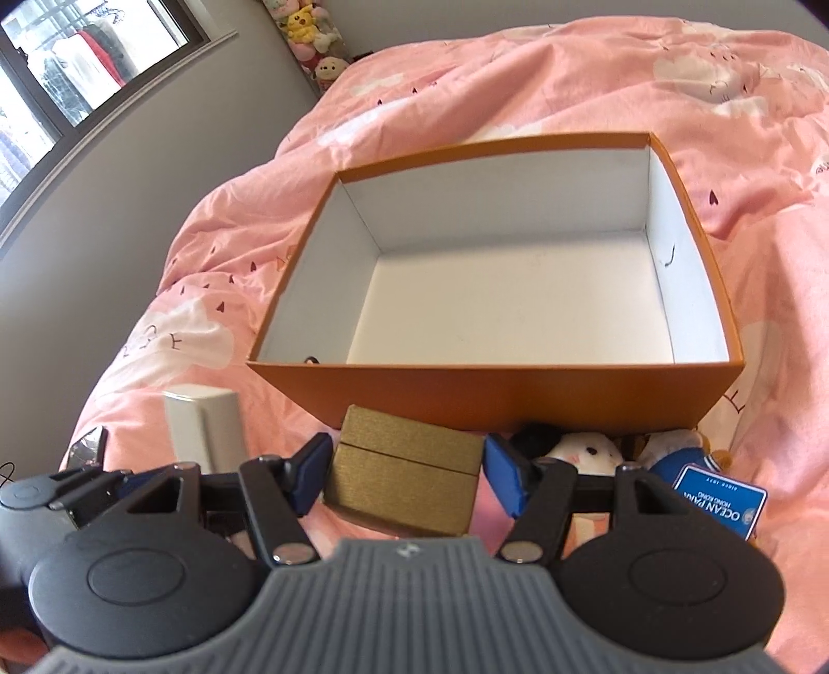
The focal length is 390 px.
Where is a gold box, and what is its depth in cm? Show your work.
Location: (401, 476)
Opposite edges: (333, 460), (475, 495)
Apparent size = √((475 − 333)² + (495 − 460)²) = 146 px
True size ≈ 4.6 cm
Distance = focal length × true size ÷ apparent size = 390 × 4.6 ÷ 146 = 12.3 cm
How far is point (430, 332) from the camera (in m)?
0.36
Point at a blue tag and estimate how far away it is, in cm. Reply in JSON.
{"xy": [709, 488], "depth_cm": 15.2}
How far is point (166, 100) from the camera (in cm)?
107.8
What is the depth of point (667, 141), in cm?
29.6
